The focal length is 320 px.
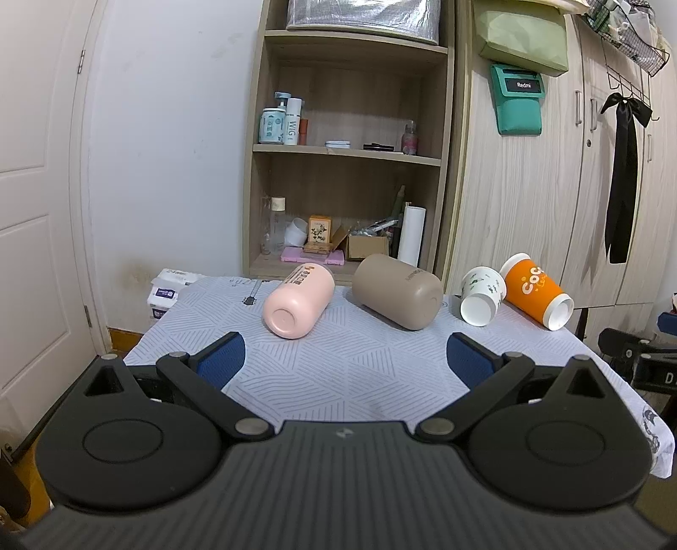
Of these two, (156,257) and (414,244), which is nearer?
(414,244)

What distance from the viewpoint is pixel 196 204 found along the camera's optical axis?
106.6cm

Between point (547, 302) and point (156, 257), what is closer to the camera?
point (547, 302)

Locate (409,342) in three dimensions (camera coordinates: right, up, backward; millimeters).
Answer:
(81, -97, -359)

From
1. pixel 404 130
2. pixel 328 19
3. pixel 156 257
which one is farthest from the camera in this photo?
pixel 156 257

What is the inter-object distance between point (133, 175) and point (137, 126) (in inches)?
7.73

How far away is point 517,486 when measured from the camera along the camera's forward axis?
0.123 ft

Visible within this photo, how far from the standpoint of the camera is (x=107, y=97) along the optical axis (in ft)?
2.918

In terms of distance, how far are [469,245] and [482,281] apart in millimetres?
323

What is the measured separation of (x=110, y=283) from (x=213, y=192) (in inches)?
26.93

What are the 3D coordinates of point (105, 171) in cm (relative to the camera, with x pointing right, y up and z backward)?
(-97.3, 36.2, -99.0)

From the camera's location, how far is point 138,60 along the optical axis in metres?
0.861

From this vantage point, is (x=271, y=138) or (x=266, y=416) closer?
(x=266, y=416)

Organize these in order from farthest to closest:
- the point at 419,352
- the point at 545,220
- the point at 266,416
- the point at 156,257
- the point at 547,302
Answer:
the point at 156,257
the point at 545,220
the point at 547,302
the point at 419,352
the point at 266,416

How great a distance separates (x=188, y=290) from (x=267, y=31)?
2.049 feet

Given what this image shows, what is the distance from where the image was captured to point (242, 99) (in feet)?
3.140

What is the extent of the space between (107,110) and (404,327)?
1351 millimetres

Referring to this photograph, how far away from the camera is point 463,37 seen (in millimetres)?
585

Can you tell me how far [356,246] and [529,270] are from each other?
510 mm

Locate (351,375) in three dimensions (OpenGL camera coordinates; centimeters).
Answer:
(1.0, -11.2, -29.1)

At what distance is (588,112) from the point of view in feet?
1.972

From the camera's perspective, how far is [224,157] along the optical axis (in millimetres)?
1018

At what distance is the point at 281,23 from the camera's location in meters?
0.634
